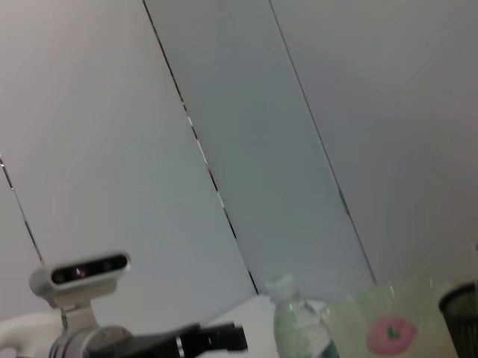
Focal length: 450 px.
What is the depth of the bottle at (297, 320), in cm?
47.9
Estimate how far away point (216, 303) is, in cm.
103.6
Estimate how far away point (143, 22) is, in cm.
105.9
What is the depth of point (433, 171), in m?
0.579
